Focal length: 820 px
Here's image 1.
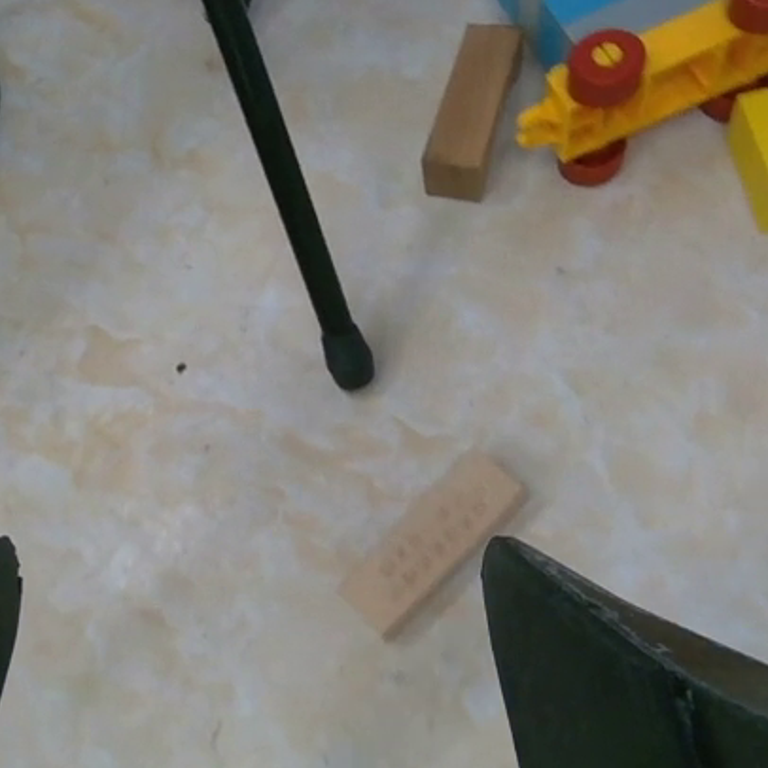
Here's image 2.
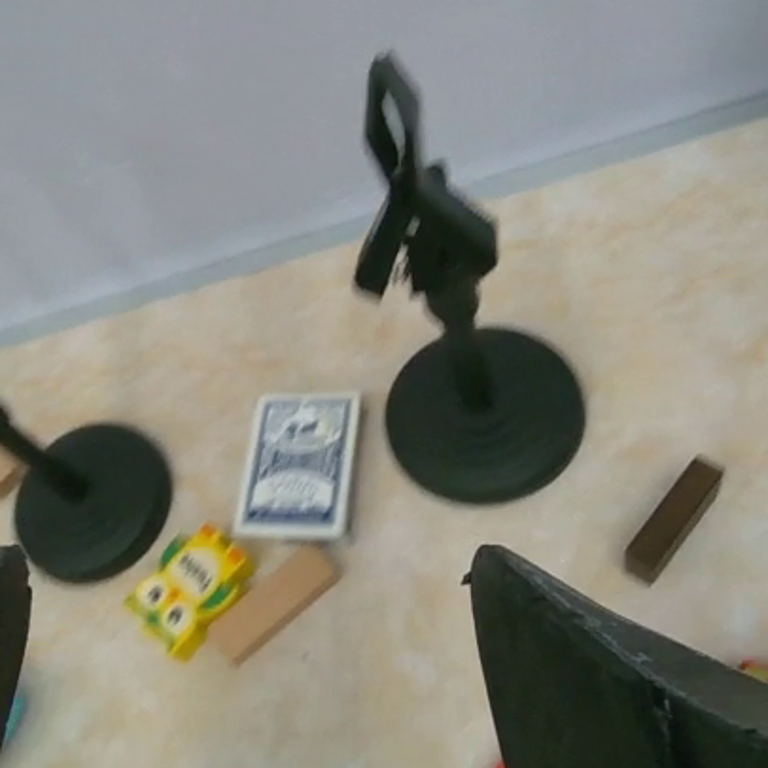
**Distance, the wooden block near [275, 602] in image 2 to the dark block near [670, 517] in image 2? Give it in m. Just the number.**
0.202

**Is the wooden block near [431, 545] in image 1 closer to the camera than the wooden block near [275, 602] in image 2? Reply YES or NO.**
YES

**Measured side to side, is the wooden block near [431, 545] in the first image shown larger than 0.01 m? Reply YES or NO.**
YES

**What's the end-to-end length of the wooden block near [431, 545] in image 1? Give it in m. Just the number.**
0.075

